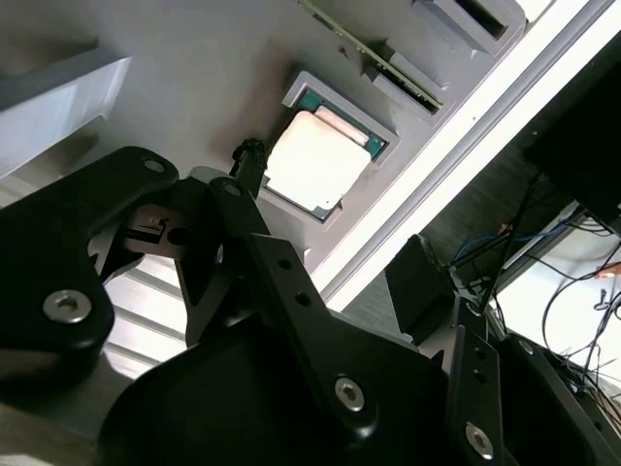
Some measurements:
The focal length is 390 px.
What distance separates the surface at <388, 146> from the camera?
18.5 cm
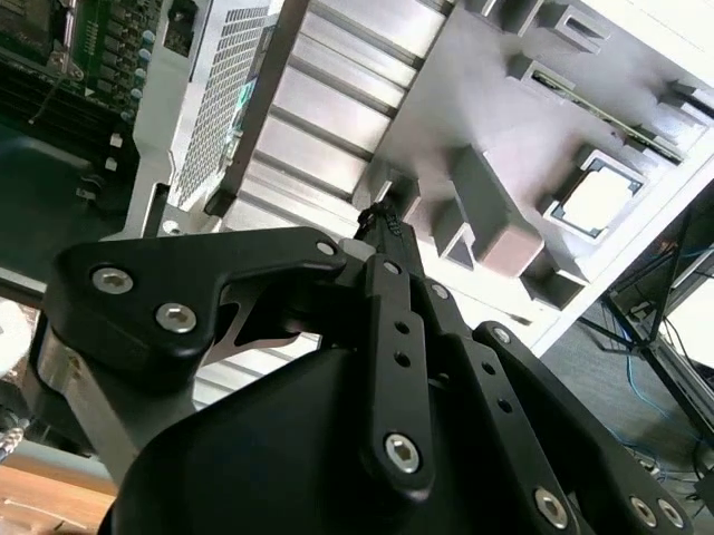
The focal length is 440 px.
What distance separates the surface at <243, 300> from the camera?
9.7 cm
